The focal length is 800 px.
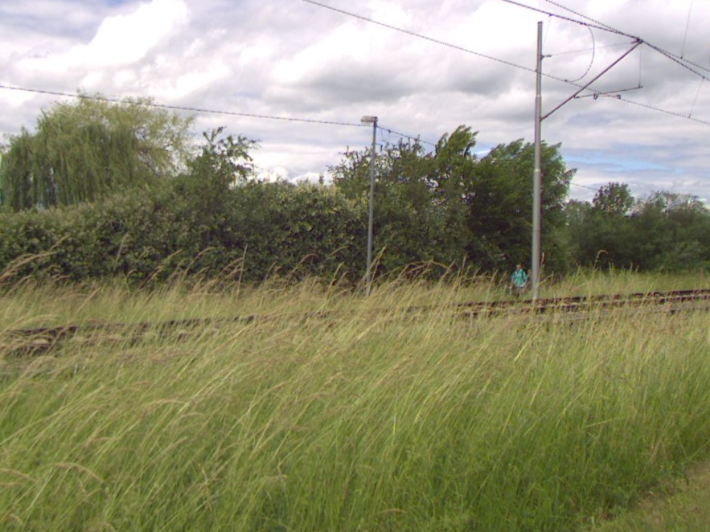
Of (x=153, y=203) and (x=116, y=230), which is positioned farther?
(x=153, y=203)

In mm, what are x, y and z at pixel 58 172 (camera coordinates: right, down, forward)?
(-19041, -5809, 49146)

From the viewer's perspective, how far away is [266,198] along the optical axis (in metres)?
27.8

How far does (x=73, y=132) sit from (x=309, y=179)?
2696 cm

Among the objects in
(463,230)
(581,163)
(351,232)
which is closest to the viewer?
(351,232)

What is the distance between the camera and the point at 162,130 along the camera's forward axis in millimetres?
57265

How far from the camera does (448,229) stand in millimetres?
34120

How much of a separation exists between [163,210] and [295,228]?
5.01 meters

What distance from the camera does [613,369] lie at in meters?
6.16

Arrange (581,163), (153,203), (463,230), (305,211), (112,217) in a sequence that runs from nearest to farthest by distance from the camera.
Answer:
1. (112,217)
2. (153,203)
3. (305,211)
4. (463,230)
5. (581,163)

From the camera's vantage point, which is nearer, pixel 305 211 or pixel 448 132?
pixel 305 211

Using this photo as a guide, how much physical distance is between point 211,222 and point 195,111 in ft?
117

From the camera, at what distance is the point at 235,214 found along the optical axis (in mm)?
25760

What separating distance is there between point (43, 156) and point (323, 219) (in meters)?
29.8

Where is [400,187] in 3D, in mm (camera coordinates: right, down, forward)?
(1677, -2946, 31742)

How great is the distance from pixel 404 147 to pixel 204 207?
10.3 metres

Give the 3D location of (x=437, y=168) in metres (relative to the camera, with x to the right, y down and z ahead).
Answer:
(3.64, -4.28, 37.14)

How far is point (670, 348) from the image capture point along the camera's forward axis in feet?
20.2

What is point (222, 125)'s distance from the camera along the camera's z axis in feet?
81.8

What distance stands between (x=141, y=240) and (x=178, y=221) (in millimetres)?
1735

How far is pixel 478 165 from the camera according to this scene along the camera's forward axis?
35.9m

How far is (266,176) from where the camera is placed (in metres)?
28.3

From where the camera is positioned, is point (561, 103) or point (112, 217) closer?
point (112, 217)
